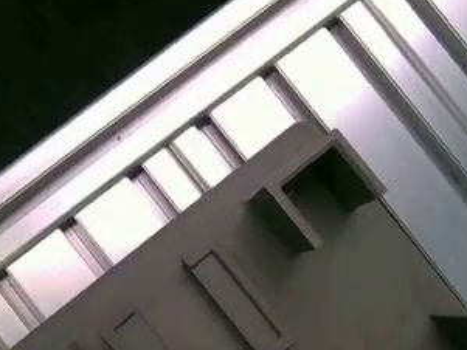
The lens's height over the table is 283 mm.
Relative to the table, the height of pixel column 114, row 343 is 15 mm.
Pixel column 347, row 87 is 0 mm above the table.
